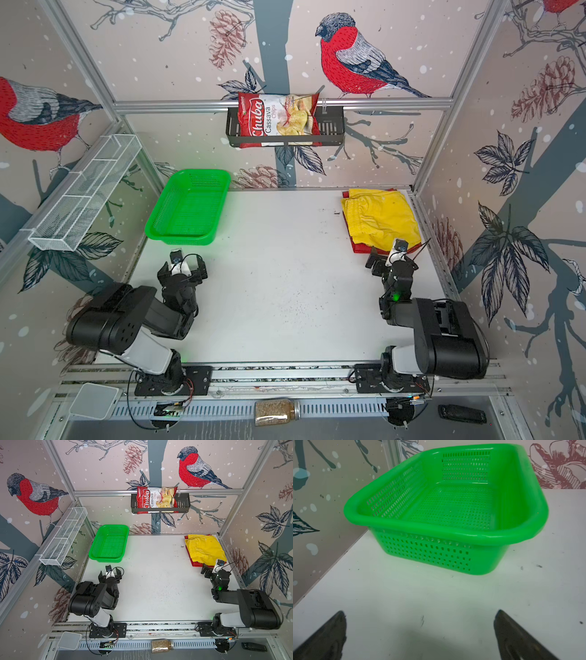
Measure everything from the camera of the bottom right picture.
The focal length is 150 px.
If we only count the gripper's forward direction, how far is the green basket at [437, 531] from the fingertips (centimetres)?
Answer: 7.3cm
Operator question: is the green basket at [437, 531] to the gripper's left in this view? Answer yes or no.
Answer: no
